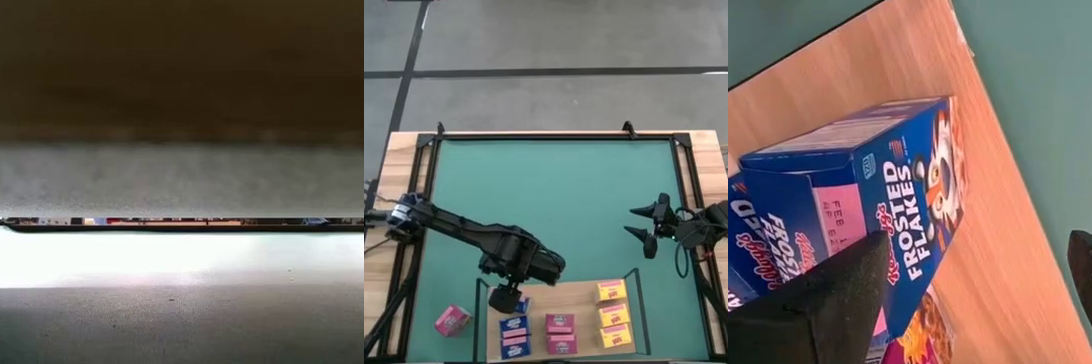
How far do the arm's fingertips sit from the blue cereal box near [884, 202] (cm)?
Answer: I'd put it at 3.5 centimetres.
